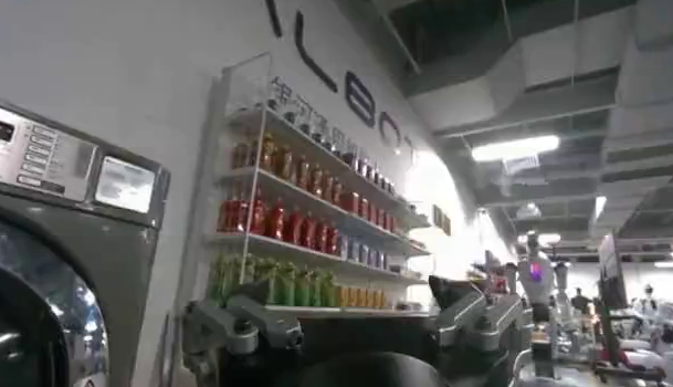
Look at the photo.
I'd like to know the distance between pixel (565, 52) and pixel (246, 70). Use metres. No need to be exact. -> 4.3
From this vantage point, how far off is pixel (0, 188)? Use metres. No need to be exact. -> 0.5
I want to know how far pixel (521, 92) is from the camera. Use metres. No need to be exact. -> 5.4
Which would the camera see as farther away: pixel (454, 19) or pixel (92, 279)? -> pixel (454, 19)
